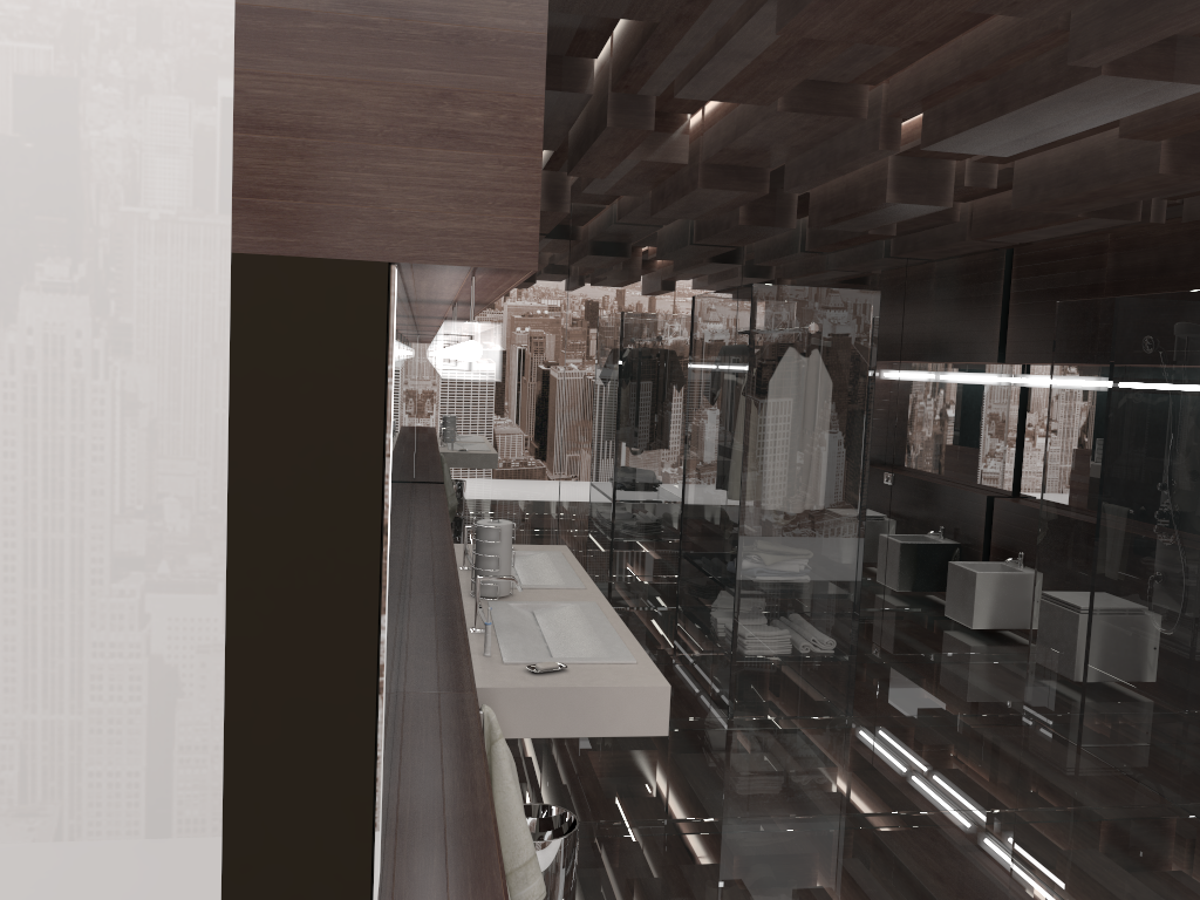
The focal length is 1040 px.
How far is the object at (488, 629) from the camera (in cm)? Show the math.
Edge pixels: (489, 601), (488, 656)
Physical size ≈ 14.7 cm
Apparent size = √((489 − 488)² + (656 − 601)²) = 55 px
Depth = focal length × physical size / apparent size = 1040 × 14.7 / 55 = 278.0 cm
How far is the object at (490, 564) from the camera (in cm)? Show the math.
Edge pixels: (492, 519), (493, 599)
Physical size ≈ 27.0 cm
Apparent size = √((493 − 492)² + (599 − 519)²) = 80 px
Depth = focal length × physical size / apparent size = 1040 × 27.0 / 80 = 351.0 cm
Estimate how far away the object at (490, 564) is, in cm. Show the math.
Edge pixels: (492, 519), (492, 599)
Physical size ≈ 26.9 cm
Apparent size = 599 − 519 = 80 px
Depth = focal length × physical size / apparent size = 1040 × 26.9 / 80 = 349.7 cm
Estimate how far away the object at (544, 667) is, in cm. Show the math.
Edge pixels: (526, 669), (567, 667)
Physical size ≈ 10.7 cm
Apparent size = √((567 − 526)² + (669 − 667)²) = 41 px
Depth = focal length × physical size / apparent size = 1040 × 10.7 / 41 = 271.4 cm
